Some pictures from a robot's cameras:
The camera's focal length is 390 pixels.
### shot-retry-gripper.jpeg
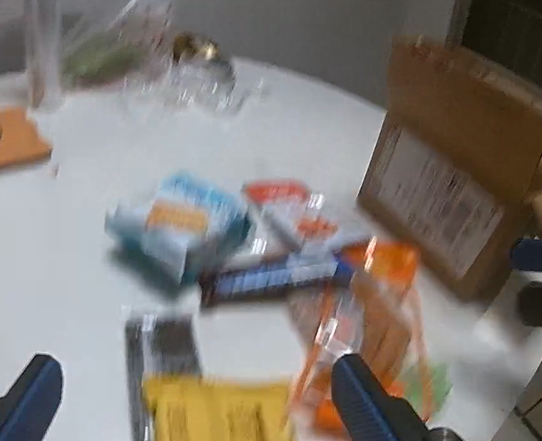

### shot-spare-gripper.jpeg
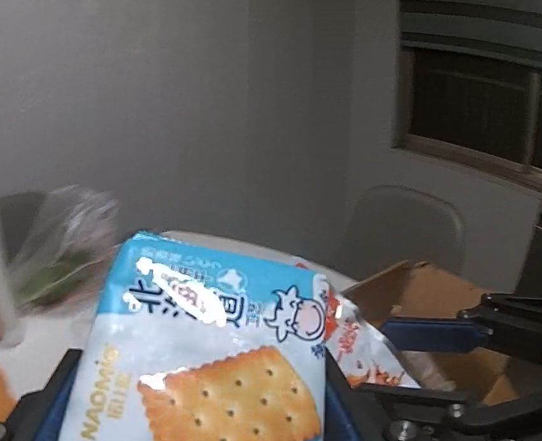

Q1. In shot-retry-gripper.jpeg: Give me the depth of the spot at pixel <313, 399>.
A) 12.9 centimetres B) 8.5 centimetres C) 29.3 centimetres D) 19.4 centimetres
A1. D

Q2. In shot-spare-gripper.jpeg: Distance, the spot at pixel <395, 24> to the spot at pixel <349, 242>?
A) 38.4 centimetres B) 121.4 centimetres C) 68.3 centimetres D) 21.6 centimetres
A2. B

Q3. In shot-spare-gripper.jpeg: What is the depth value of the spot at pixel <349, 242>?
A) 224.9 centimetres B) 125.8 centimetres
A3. B

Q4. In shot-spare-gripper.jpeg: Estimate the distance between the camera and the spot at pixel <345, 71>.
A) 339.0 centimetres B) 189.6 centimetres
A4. B

